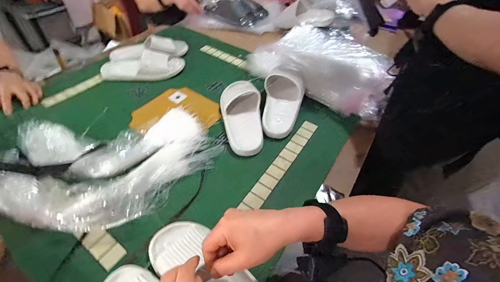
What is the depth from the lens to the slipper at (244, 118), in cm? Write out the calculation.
Edges: (239, 80), (244, 156)
True span parallel to the image plane: about 21.0 cm
Span in pixels = sqrt((244 - 239)^2 + (156 - 80)^2) = 76 px
Focal length: about 230 px
Depth = focal length * true span / span in pixels = 230 * 21.0 / 76 = 63.6 cm
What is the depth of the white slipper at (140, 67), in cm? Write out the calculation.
Edges: (102, 65), (185, 65)
True span parallel to the image plane: about 27.9 cm
Span in pixels = 185 - 102 = 83 px
Depth = focal length * true span / span in pixels = 230 * 27.9 / 83 = 77.3 cm
